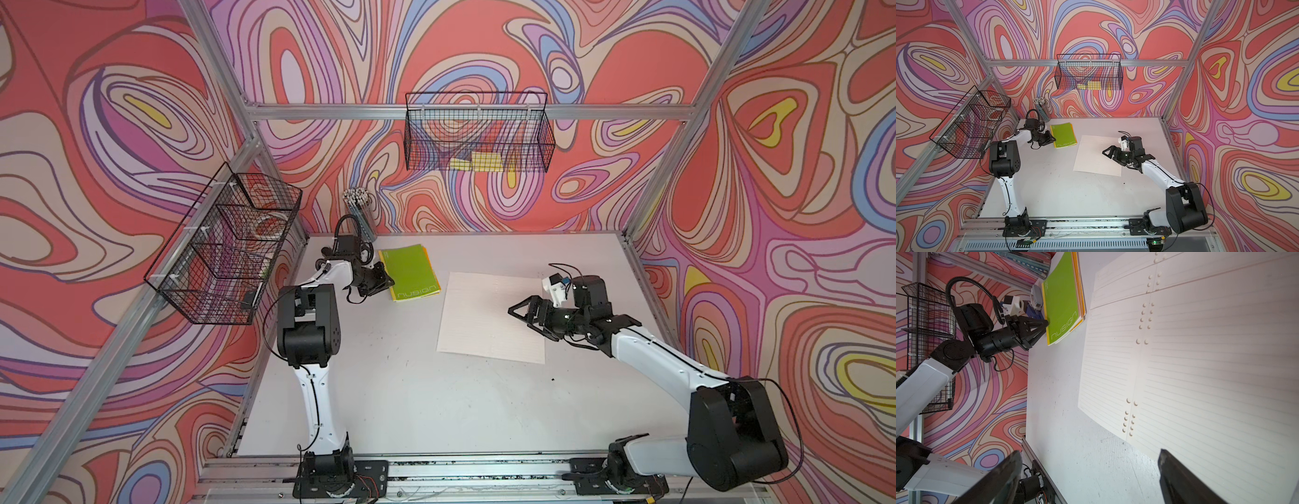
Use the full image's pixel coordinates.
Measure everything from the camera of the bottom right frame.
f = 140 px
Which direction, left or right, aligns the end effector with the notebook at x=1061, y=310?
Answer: left
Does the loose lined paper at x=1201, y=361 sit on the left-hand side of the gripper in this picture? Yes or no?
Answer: no
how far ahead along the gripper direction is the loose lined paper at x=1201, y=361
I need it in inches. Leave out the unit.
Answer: 3.5
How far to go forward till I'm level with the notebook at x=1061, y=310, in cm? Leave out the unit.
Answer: 36.6
